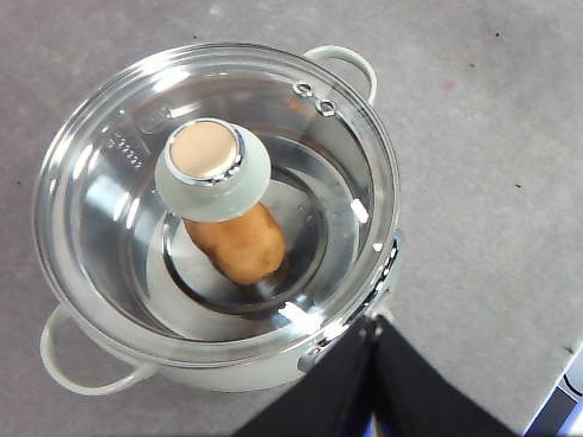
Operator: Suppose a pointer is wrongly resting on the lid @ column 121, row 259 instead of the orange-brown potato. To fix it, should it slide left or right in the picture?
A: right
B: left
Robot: A
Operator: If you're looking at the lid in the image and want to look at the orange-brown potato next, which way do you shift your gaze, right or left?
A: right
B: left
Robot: A
